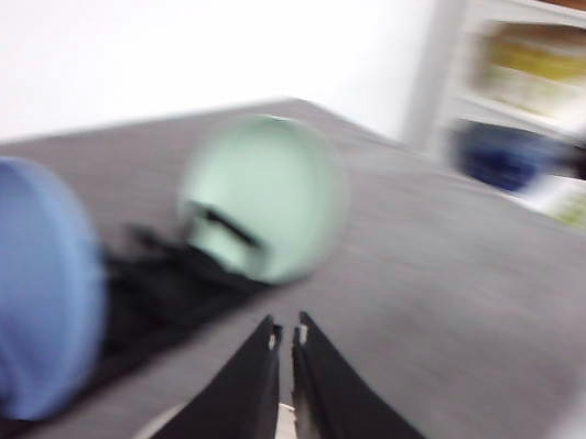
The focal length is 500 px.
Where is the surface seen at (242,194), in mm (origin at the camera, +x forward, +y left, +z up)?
(636, 64, 32)

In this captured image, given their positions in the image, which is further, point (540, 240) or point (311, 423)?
point (540, 240)

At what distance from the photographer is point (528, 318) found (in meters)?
0.649

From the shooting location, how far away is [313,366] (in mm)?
96

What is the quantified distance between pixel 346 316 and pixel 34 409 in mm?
329

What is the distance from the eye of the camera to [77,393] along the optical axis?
0.428 meters

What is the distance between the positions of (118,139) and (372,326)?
1.783 ft

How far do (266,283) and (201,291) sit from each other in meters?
0.074

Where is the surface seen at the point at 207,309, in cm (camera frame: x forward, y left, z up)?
(52.4, 8.9, -9.4)

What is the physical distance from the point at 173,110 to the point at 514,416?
0.770 m

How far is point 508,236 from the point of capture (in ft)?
2.712

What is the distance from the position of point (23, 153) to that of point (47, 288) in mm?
433

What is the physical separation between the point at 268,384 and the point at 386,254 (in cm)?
63.8

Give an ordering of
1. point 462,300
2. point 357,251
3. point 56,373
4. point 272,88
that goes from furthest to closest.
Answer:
1. point 272,88
2. point 357,251
3. point 462,300
4. point 56,373

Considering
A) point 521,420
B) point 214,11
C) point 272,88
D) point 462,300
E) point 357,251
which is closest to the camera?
point 521,420

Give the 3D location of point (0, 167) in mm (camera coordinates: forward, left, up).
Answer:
(410, 240, 43)

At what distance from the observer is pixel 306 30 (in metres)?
1.120

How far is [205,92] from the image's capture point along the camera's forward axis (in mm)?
1007

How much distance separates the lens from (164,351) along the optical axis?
18.78 inches

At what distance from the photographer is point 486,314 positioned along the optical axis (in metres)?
0.639

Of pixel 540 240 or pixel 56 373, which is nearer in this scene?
pixel 56 373

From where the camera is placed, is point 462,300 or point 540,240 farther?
point 540,240

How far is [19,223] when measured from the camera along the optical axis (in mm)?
419
